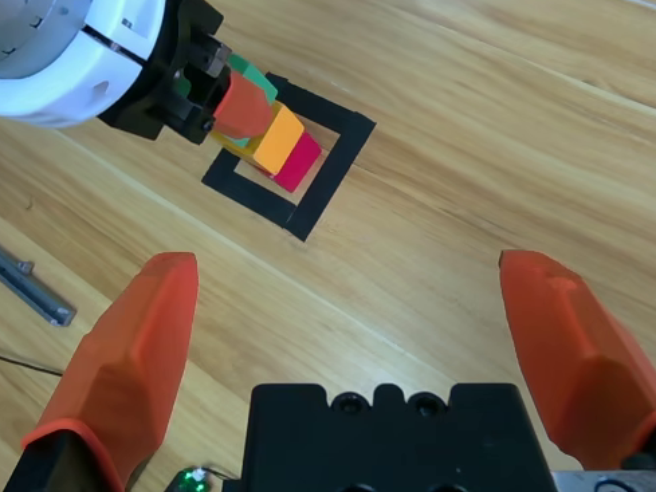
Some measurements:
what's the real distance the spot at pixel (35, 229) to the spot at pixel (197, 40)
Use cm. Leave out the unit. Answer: 30.8
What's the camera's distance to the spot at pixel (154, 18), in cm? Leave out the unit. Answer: 17.7
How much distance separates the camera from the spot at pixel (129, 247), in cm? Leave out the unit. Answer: 42.2
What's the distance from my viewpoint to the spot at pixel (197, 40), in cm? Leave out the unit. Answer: 22.5
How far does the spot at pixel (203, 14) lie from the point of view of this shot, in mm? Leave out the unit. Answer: 224
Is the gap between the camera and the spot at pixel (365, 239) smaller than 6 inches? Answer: No.
